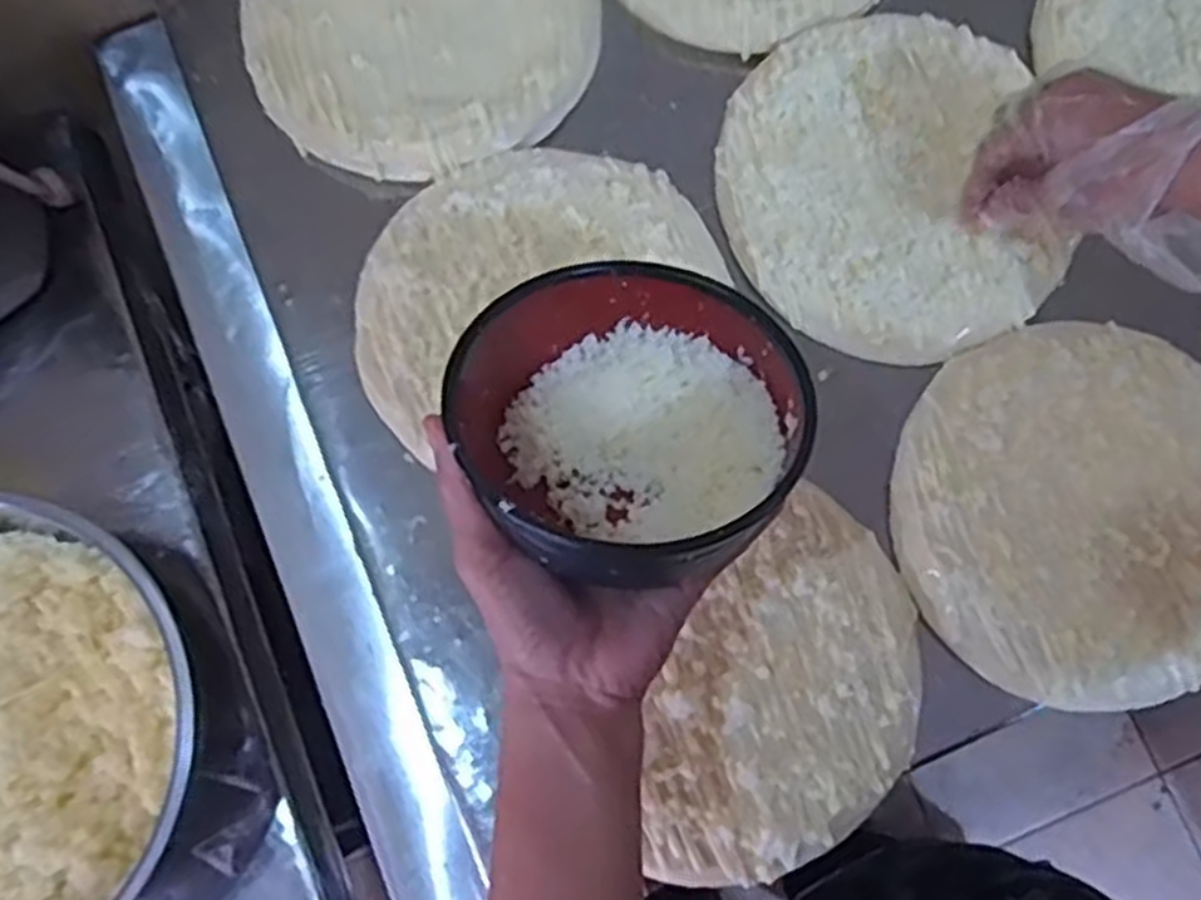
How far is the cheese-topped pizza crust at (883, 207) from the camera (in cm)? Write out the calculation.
Opposite edges: (728, 244), (1073, 244)
Real size ≈ 19.6 cm
Size in pixels = 1073 - 728 = 345 px
Focal length ≈ 970 px
Depth = focal length × real size / size in pixels = 970 × 19.6 / 345 = 55.1 cm
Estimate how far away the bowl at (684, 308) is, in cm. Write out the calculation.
Opposite edges: (440, 424), (817, 424)
Real size ≈ 15.8 cm
Size in pixels = 817 - 440 = 377 px
Depth = focal length × real size / size in pixels = 970 × 15.8 / 377 = 40.7 cm
